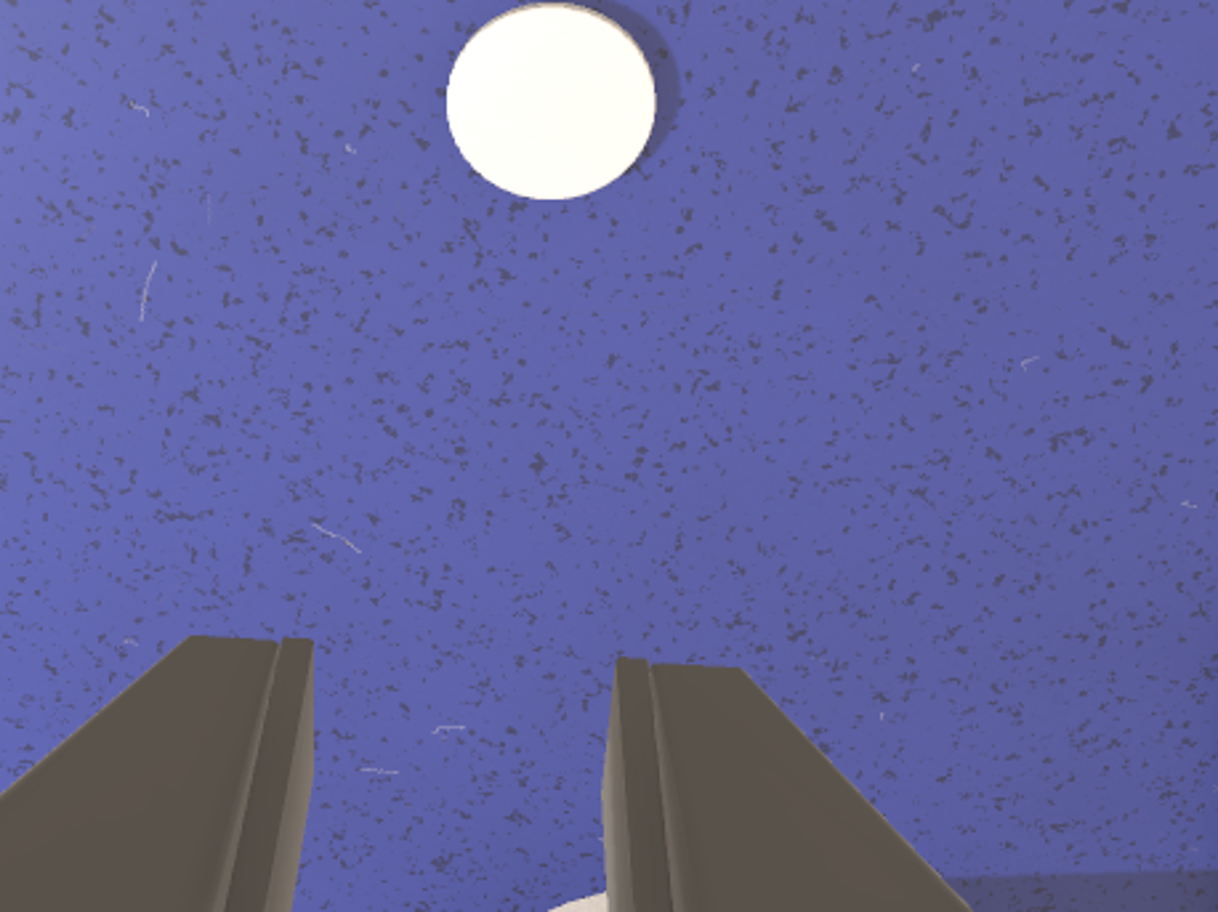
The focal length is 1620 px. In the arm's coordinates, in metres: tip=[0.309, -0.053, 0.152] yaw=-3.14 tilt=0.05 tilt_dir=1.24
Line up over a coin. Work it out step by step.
Coin: at (551, 102)
Going straight down, the gripper lands at: (509, 83)
Error right in the image: about 0.005 m
Error up in the image: about -0.003 m
Image right, in the arm's axes = (cos(yaw), sin(yaw)) = (cos(-3.14), sin(-3.14)) = (-1.000, -0.002)
Image up, in the arm's axes = (-sin(yaw), cos(yaw)) = (0.002, -1.000)
Move = error right * image right + error up * image up = 0.005 * (-1.000, -0.002) + (-0.003) * (0.002, -1.000) = (-0.005, 0.003) m
Target = tip + move = (0.309, -0.053) + (-0.005, 0.003) = (0.304, -0.050) m
Length of the move = sqrt((-0.005)^2 + 0.003^2) = 0.006 m
Lined up before moving (within 0.02 m)? 0.006 < 0.02, so yes
